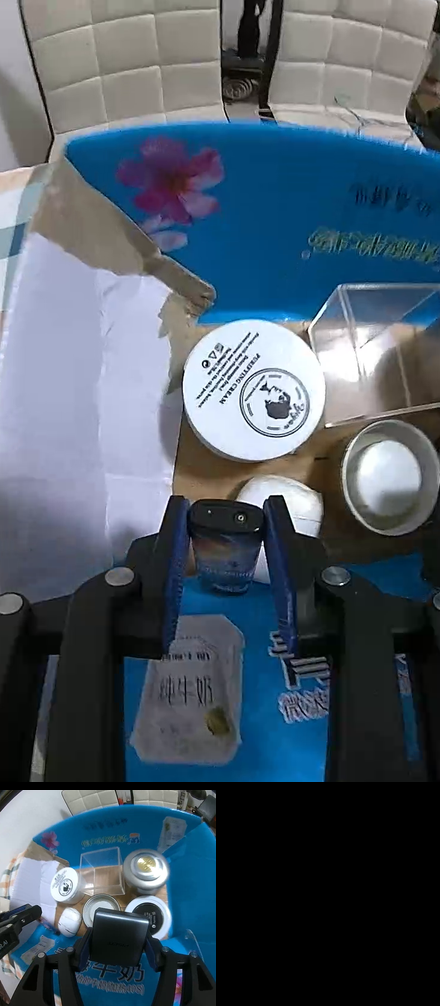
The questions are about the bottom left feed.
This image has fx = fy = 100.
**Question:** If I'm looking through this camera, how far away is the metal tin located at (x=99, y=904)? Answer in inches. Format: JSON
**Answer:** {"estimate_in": 6.7}

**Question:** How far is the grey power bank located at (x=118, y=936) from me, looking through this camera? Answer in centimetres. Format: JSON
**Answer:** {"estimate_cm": 8.9}

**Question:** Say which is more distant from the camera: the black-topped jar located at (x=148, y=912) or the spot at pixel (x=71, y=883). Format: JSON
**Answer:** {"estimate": "spot at pixel (x=71, y=883)"}

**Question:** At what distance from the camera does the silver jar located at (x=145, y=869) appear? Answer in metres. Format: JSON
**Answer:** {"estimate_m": 0.125}

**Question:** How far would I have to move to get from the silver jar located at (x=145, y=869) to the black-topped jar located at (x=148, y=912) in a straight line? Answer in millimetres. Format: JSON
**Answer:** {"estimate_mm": 63}

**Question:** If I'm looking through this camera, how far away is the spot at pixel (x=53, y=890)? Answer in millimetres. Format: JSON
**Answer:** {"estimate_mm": 181}

